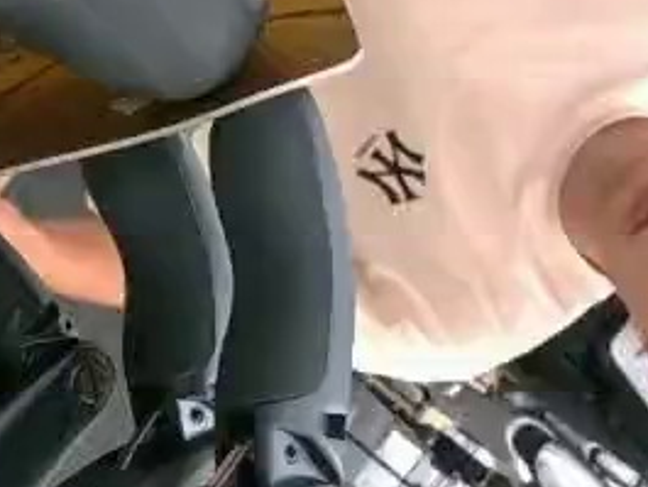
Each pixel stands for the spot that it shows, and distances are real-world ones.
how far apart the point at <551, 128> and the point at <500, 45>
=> About 7.9 centimeters.
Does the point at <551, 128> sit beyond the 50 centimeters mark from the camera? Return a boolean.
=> True
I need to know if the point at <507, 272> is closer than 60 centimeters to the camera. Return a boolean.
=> False
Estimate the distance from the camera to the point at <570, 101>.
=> About 87.2 centimeters.
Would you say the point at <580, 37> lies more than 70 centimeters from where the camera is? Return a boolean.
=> True
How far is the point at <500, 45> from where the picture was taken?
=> About 88.1 centimeters.
